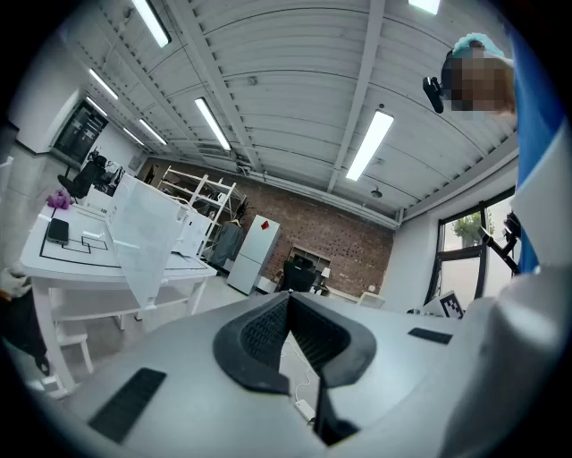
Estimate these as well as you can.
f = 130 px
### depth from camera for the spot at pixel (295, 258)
approximately 189 centimetres

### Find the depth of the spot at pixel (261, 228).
approximately 250 centimetres

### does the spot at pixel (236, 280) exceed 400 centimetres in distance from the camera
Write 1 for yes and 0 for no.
0

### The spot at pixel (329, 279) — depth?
approximately 276 centimetres

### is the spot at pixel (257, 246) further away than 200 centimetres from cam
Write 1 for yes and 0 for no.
1

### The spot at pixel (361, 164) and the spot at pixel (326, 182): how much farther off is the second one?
approximately 130 centimetres

